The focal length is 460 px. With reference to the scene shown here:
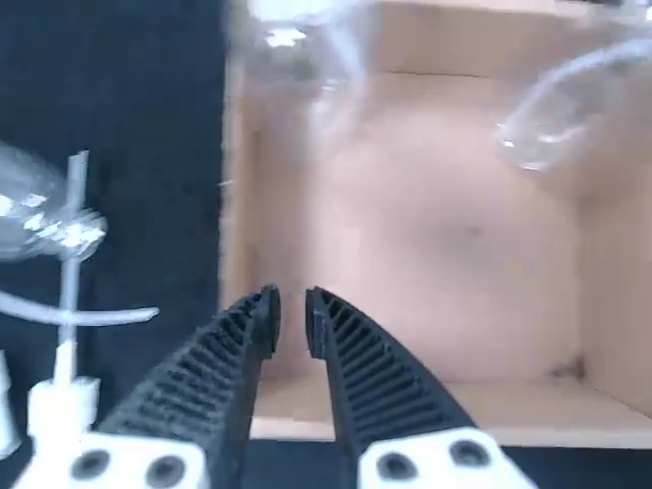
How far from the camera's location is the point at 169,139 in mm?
201

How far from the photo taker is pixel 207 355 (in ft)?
0.330

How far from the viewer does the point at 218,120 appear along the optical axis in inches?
7.89

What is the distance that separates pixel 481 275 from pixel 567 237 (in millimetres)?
42

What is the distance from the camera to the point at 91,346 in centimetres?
20.1

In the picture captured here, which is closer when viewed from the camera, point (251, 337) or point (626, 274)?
point (251, 337)

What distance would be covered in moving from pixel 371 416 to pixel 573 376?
0.157 meters

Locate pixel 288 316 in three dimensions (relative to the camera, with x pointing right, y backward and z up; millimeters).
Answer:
(-14, -200, -33)

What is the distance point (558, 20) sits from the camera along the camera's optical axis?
16.8 centimetres

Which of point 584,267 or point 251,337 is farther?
point 584,267

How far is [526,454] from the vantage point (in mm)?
205

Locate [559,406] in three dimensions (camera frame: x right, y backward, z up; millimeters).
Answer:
(90, -175, -63)

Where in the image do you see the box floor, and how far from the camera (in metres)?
(439, 256), 0.204 metres

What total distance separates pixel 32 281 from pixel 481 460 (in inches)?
7.71

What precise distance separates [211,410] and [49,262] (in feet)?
0.490

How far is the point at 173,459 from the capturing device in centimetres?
7.4

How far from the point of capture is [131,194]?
201mm

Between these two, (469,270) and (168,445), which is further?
(469,270)
